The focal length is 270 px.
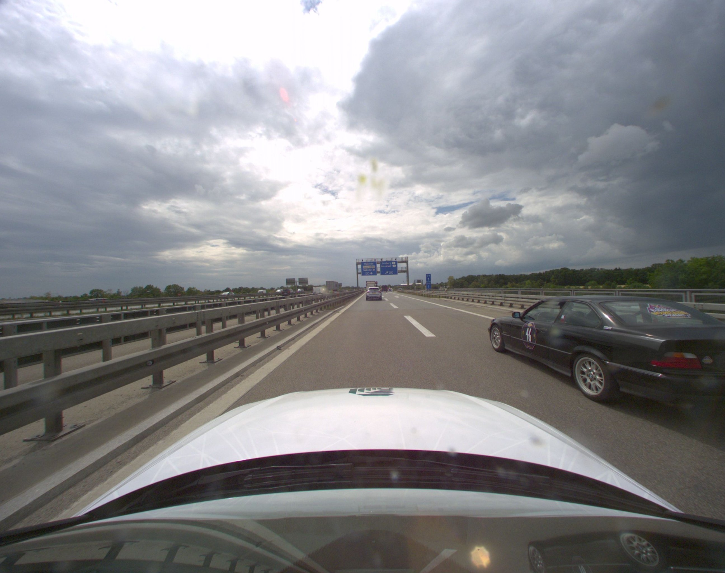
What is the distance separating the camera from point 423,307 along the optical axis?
770 inches

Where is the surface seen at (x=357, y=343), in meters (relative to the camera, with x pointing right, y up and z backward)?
(-0.28, -1.56, -7.32)

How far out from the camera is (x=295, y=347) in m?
6.84

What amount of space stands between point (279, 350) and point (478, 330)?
20.9 ft

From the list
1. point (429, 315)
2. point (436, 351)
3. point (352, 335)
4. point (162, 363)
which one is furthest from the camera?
point (429, 315)

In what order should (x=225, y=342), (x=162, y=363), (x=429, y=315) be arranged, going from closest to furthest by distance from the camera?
(x=162, y=363), (x=225, y=342), (x=429, y=315)

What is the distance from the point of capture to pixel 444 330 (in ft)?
30.5

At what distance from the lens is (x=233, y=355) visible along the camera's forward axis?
589cm

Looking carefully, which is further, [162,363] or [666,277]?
[666,277]

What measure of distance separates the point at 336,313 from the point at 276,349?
30.0 ft

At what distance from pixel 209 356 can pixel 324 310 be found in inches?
463

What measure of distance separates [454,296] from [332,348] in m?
24.6

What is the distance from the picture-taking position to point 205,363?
16.9ft

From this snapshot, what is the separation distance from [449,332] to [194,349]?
705 centimetres

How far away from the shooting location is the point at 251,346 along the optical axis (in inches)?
266

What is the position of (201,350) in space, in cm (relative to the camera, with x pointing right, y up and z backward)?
(-276, -108, -450)

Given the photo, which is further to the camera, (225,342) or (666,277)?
(666,277)

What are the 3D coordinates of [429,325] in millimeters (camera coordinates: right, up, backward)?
(2403, -1546, -10555)

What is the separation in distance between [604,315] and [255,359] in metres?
5.96

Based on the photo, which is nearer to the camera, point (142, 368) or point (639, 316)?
point (142, 368)

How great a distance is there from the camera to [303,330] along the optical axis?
30.9 ft

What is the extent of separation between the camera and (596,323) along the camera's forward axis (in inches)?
141

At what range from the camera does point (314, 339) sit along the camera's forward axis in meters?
7.99
